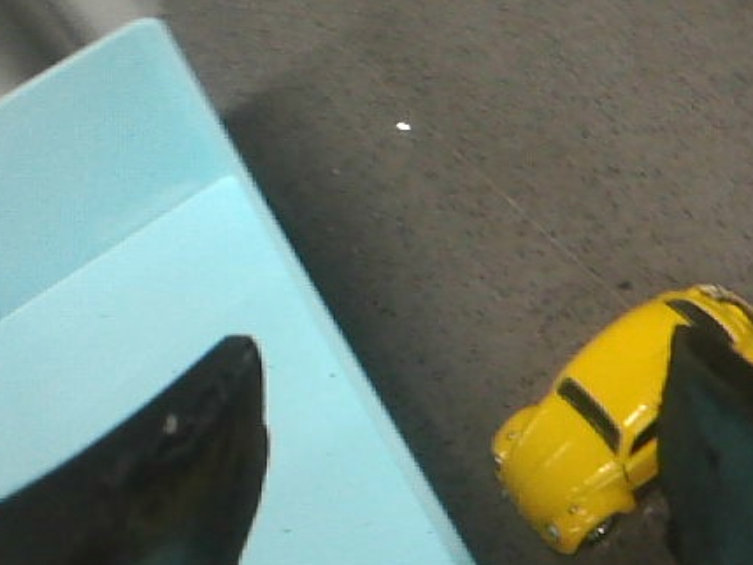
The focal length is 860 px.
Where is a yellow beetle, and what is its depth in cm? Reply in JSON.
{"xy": [571, 455], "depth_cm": 27.7}
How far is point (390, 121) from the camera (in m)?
0.445
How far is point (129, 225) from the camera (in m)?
0.439
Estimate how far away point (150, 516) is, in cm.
7.4
